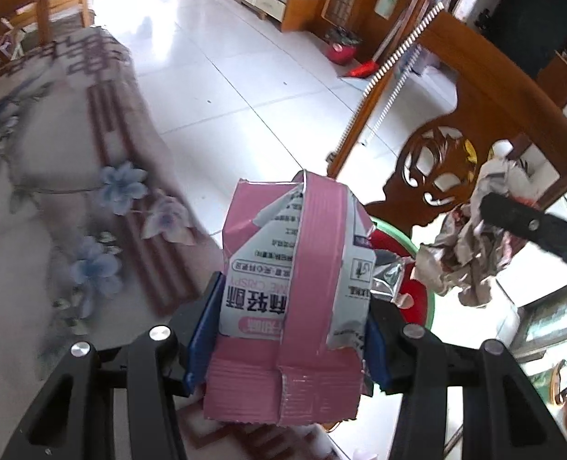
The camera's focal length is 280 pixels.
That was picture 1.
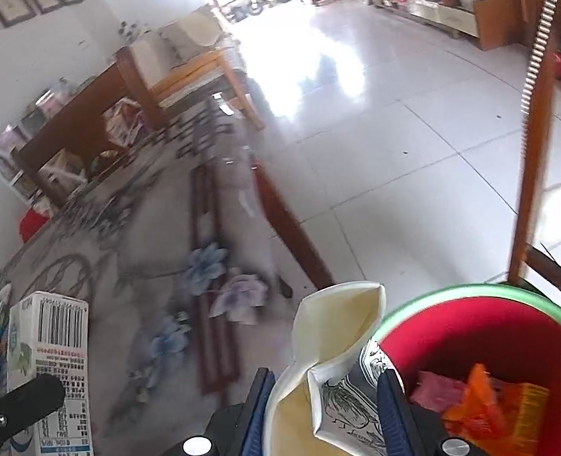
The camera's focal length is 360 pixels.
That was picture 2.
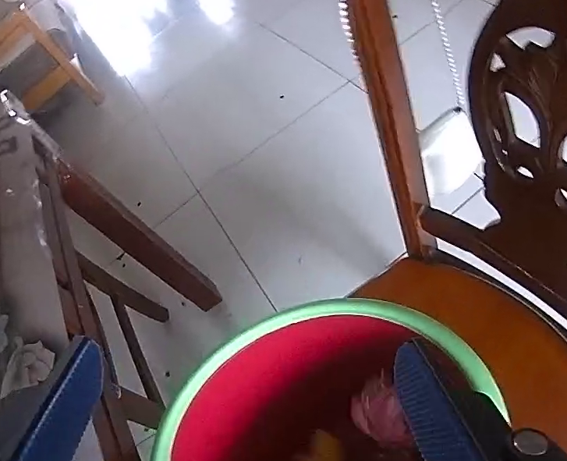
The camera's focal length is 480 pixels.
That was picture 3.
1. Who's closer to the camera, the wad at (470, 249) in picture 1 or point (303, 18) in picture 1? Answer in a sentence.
It looks like the wad at (470, 249) in picture 1 is nearer.
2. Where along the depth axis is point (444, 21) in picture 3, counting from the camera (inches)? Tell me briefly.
Around 57 inches.
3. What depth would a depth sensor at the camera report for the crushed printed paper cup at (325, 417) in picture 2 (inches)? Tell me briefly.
Somewhere near 4 inches.
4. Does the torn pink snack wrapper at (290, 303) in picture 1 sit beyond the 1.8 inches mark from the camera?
yep
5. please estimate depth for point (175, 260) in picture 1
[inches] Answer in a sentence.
The camera is 9 inches from point (175, 260) in picture 1.
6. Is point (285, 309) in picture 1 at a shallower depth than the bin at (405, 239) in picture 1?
yep
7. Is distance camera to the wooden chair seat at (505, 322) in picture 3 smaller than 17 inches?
nope
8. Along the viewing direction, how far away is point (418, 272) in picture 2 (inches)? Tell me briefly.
Roughly 43 inches.
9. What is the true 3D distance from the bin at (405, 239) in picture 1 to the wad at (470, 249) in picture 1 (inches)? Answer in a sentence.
I'd say 10 inches.
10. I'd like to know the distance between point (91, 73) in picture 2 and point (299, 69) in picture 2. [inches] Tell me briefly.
Around 62 inches.
